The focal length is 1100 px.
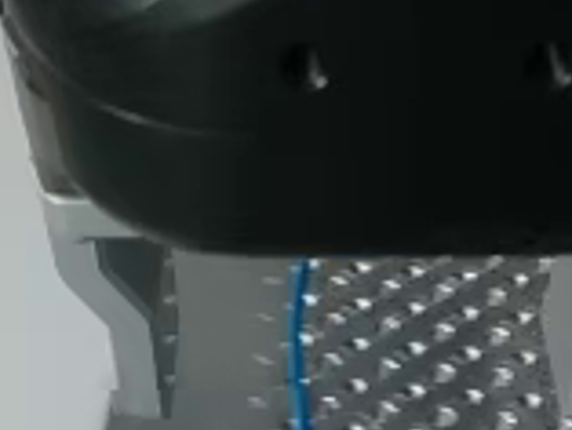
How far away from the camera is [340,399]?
371 millimetres

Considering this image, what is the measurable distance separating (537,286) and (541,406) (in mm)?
61

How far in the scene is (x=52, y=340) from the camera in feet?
1.29

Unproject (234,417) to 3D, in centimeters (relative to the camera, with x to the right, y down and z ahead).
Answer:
(-1.7, 6.7, 36.4)

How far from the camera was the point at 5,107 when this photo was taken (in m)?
0.52

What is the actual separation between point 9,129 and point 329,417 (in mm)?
227

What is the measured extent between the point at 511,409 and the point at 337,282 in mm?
83

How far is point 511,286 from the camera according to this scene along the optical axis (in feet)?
1.37

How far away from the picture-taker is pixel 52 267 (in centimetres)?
42.8

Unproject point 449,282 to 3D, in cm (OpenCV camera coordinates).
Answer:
(6.2, 2.5, 41.7)

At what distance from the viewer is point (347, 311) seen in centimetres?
40.4

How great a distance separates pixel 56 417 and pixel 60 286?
6.7 centimetres

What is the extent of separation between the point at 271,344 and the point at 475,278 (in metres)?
0.09

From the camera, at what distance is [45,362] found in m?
0.39

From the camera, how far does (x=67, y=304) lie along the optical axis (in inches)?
16.11

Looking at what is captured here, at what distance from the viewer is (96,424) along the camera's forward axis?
14.33 inches

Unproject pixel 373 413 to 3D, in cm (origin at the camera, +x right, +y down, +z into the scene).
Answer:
(3.0, 6.7, 36.9)
